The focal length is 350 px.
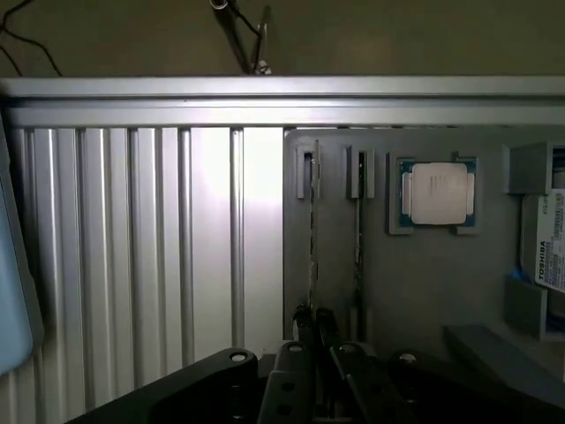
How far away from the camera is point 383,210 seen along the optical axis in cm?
24.9

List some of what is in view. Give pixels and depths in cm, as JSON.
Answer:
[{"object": "ram", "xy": [313, 247], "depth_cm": 25.2}, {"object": "grey holder", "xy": [416, 291], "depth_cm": 25.2}, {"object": "silver processor chip", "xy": [440, 192], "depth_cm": 23.5}]

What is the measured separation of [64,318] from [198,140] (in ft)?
0.571

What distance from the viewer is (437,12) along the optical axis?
1065 mm

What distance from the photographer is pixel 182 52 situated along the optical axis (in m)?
1.087

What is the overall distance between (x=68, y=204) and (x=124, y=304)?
0.088 metres

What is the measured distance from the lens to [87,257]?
0.874 ft

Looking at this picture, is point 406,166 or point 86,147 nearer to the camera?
point 406,166

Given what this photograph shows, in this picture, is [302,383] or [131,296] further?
[131,296]

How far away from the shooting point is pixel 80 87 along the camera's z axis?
0.842 feet

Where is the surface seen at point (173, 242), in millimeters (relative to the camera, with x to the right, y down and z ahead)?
(-82, 20, 263)

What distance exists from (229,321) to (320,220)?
0.341 feet

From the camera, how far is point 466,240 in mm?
249

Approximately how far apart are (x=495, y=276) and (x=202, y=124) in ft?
0.793

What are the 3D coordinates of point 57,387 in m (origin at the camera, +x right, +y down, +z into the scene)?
(-0.178, 0.136, 0.272)

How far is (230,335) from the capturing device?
10.48 inches

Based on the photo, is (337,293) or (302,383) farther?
(337,293)

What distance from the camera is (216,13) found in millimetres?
431
